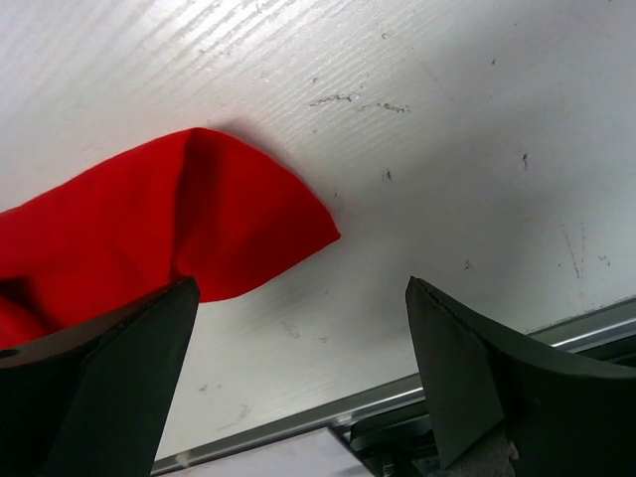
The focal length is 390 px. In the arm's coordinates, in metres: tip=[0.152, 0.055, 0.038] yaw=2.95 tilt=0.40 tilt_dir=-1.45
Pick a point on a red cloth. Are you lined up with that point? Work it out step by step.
Red cloth: at (193, 203)
Going straight down, the gripper lands at: (312, 252)
Error right in the image ~ -0.044 m
Error up in the image ~ 0.027 m
Image right, in the arm's axes = (cos(yaw), sin(yaw)) = (cos(2.95), sin(2.95)) = (-0.982, 0.190)
Image up, in the arm's axes = (-sin(yaw), cos(yaw)) = (-0.190, -0.982)
Move = error right * image right + error up * image up = -0.044 * (-0.982, 0.190) + 0.027 * (-0.190, -0.982) = (0.038, -0.035) m
Target = tip + move = (0.152, 0.055) + (0.038, -0.035) = (0.190, 0.020) m
Length of the move = sqrt(0.038**2 + (-0.035)**2) = 0.052 m
Lined up (within 0.02 m)? 0.052 >= 0.02, so no
